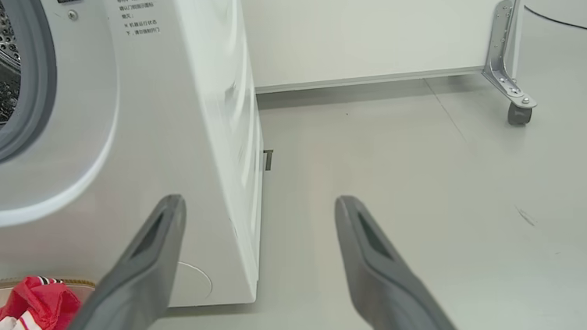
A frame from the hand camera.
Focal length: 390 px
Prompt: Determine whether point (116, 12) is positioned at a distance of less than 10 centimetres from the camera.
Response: no

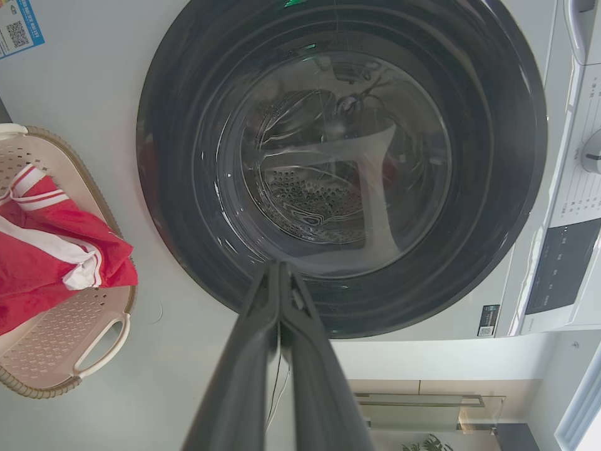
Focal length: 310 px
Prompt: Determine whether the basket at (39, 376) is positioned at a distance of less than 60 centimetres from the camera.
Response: yes

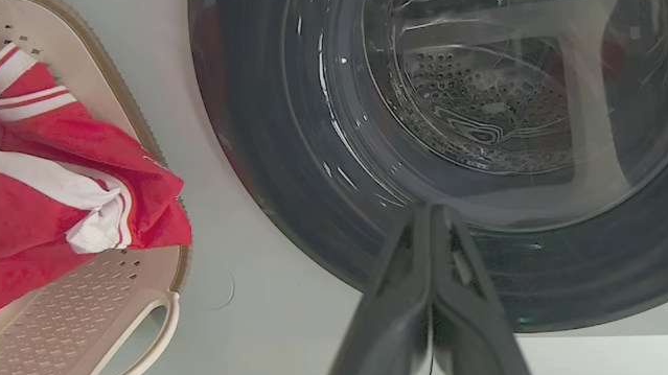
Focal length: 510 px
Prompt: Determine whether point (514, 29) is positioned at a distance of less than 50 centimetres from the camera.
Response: yes

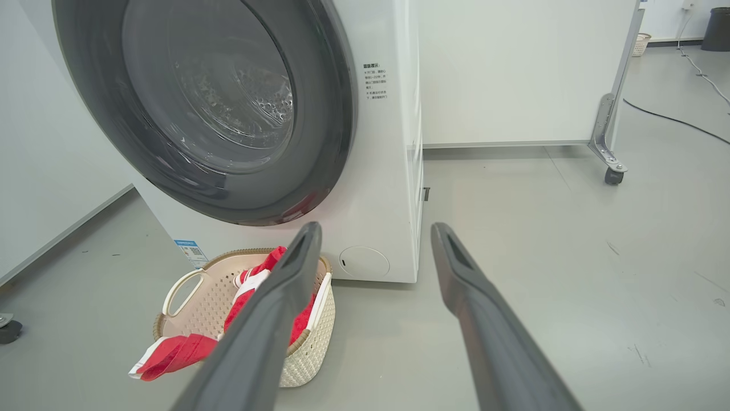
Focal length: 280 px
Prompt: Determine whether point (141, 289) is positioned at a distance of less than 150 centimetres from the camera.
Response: yes

